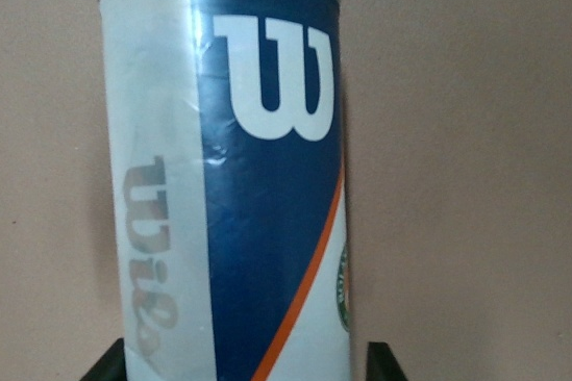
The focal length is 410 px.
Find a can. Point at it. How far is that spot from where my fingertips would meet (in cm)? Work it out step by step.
Where the fingertips would meet: pixel (252, 366), depth ≈ 16.4 cm
Can: pixel (223, 48), depth ≈ 9.7 cm
Ahead = object depth − fingertip depth = 9.7 − 16.4 = -6.7 cm
Right of the fingertips ≈ -0.3 cm
Down from the fingertips ≈ -10.2 cm
Total distance = √(ahead² + right² + down²) = √((-6.7)² + (-0.3)² + (-10.2)²) = 12.2 cm
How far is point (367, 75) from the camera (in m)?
0.171
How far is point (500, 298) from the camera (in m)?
0.177
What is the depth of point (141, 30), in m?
0.100
